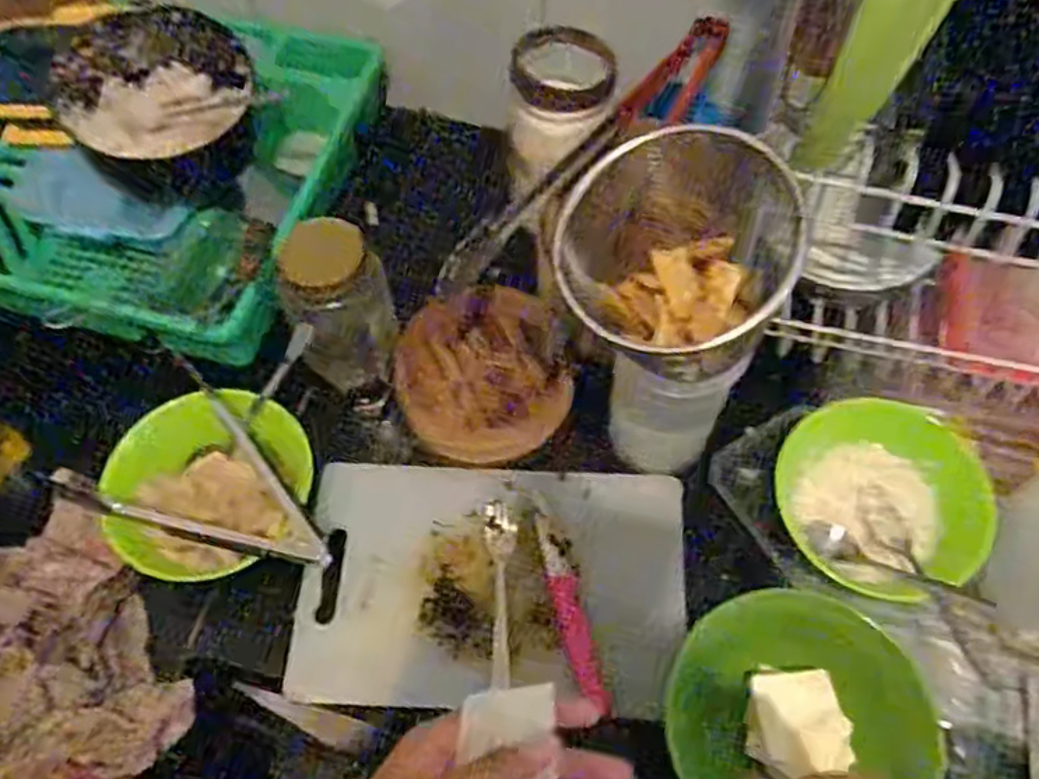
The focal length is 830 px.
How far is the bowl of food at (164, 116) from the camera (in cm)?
73.3
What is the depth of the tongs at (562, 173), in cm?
65.6
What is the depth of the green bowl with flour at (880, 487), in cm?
61.2
